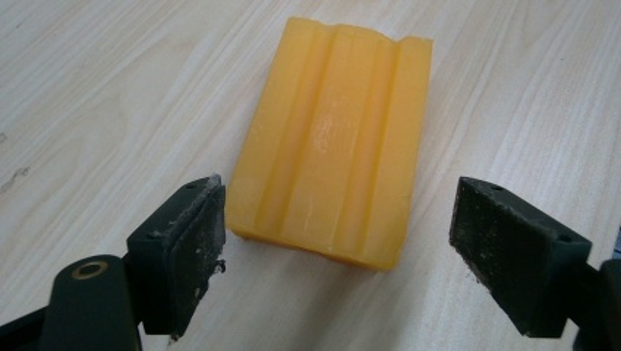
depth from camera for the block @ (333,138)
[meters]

Approximately 0.130 meters.

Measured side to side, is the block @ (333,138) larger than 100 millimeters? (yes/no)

No.

